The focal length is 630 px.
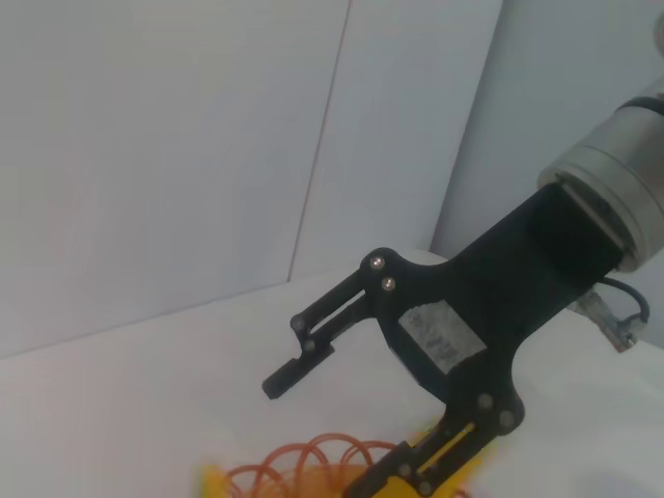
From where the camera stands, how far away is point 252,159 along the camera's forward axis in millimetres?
602

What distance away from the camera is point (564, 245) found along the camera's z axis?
0.268 meters

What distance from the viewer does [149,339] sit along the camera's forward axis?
545 millimetres

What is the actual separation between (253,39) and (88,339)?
0.287 metres

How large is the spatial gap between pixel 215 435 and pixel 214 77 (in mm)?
284

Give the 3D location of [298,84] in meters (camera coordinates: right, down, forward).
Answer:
(-0.026, -0.162, 0.612)

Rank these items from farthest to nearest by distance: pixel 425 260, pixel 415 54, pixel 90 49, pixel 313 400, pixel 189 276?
pixel 425 260
pixel 415 54
pixel 189 276
pixel 313 400
pixel 90 49

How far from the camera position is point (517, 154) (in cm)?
94.6

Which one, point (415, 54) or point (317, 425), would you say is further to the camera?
point (415, 54)

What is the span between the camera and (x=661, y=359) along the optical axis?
30.83 inches

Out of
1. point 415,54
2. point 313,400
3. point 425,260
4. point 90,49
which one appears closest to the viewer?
point 90,49

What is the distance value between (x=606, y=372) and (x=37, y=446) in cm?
57.7

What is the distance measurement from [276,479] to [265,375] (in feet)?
0.565

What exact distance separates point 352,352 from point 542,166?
0.485 meters

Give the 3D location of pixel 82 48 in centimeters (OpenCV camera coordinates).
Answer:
(-16.0, -13.5, 42.2)

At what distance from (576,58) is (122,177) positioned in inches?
26.22

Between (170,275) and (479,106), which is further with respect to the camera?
(479,106)

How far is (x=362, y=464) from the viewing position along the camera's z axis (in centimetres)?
40.5

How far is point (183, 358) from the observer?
1.730 feet

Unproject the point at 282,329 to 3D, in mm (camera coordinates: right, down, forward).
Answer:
(-41, 76, 620)

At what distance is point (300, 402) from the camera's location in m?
0.503

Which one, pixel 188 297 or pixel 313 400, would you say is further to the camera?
pixel 188 297

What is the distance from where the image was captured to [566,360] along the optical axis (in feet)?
2.330
